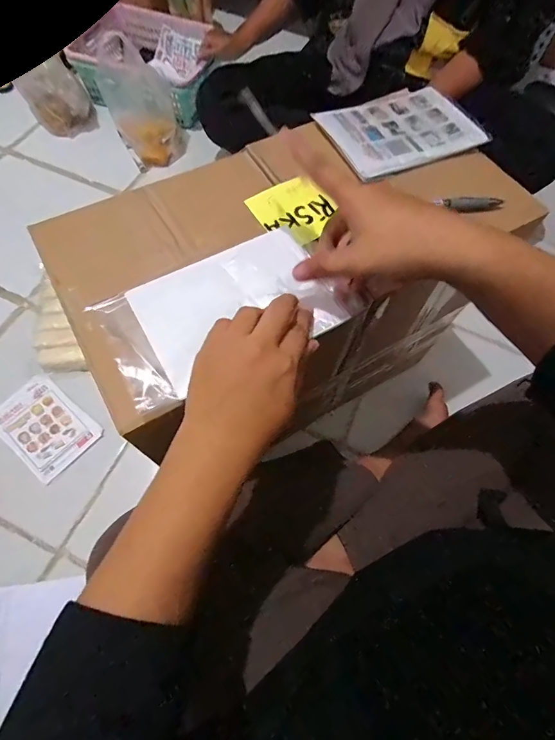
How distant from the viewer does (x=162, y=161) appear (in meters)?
0.862

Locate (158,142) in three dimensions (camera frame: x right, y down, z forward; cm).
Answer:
(-26.2, -50.3, 84.5)

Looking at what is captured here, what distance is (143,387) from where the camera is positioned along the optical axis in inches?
11.20

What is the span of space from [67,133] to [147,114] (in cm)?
22.4

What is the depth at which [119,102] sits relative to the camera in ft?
2.589

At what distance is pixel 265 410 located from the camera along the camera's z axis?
0.789 feet

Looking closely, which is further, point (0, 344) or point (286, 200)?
point (0, 344)

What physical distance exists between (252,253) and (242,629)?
0.332 meters

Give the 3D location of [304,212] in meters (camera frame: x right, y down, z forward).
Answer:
(0.025, -0.149, 0.362)

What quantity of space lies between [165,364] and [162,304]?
0.173 feet

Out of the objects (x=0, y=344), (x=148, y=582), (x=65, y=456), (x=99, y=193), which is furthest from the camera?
(x=99, y=193)

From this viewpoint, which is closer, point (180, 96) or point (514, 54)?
point (514, 54)

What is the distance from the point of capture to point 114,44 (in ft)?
2.487

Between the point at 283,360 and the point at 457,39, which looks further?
the point at 457,39

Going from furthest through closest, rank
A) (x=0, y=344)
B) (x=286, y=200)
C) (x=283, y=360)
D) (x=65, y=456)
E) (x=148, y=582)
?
1. (x=0, y=344)
2. (x=65, y=456)
3. (x=286, y=200)
4. (x=283, y=360)
5. (x=148, y=582)

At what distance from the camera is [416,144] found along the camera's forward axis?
0.399 meters

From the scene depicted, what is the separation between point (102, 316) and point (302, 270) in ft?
0.534

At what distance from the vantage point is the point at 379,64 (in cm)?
74.9

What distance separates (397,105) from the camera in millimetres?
436

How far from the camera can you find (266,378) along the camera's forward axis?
9.65 inches

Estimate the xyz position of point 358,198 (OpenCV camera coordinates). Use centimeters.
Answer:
(5.4, -11.4, 25.5)

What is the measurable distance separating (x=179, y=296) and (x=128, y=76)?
0.739 m

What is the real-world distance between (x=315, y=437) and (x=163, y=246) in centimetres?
39.9
